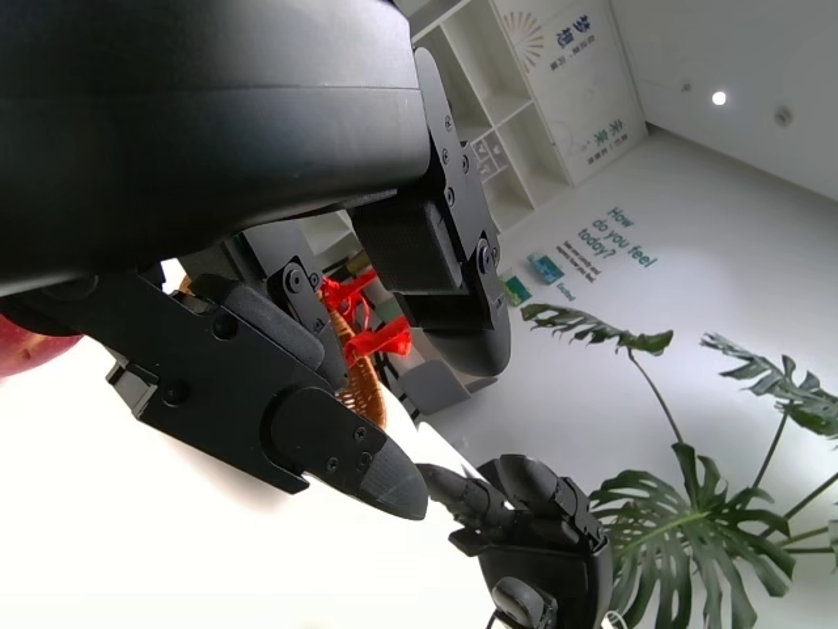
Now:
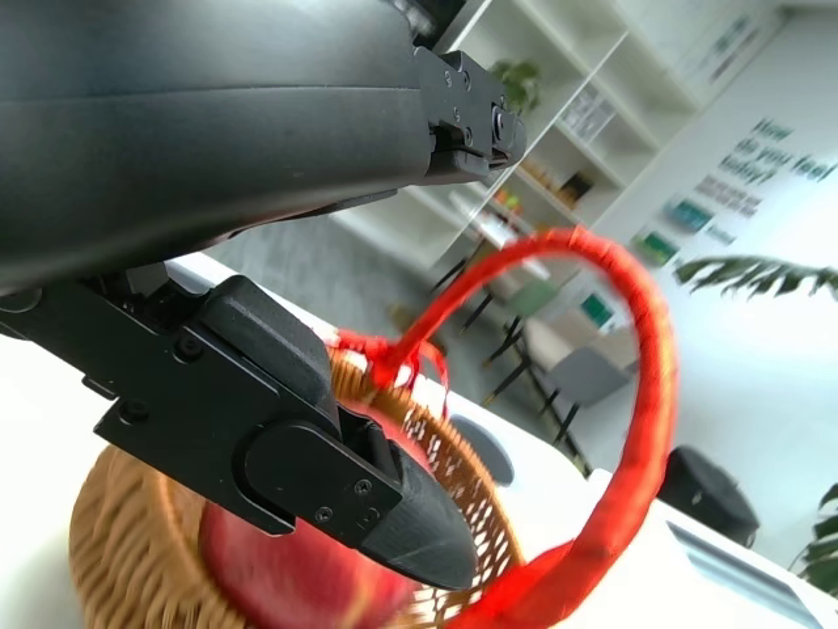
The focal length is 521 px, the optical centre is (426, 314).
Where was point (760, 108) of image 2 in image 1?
[617, 197]
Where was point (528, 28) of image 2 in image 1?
[451, 69]
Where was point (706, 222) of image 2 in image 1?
[557, 278]
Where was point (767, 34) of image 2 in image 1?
[634, 141]
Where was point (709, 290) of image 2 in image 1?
[544, 330]
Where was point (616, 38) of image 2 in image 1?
[521, 103]
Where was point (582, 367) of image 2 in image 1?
[431, 377]
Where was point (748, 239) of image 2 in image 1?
[583, 299]
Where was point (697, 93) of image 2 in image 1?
[574, 170]
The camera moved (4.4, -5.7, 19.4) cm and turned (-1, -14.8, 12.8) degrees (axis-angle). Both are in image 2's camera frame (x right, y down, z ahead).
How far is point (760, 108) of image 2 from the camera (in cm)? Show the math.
Same point in image 1: (617, 197)
Lens distortion: small
Without the rotation = (617, 197) rotated by (1, 14.8, -12.8) degrees = (751, 109)
Disparity in x = 751 − 760 = -9 px, too small to triangulate
Depth by eye ≈ 308.3 cm
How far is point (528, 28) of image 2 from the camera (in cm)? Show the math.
Same point in image 1: (451, 69)
Lens distortion: small
Without the rotation = (451, 69) rotated by (1, 14.8, -12.8) degrees = (530, 35)
Disparity in y = 35 − 28 = 7 px, too small to triangulate
Depth by eye ≈ 328.0 cm
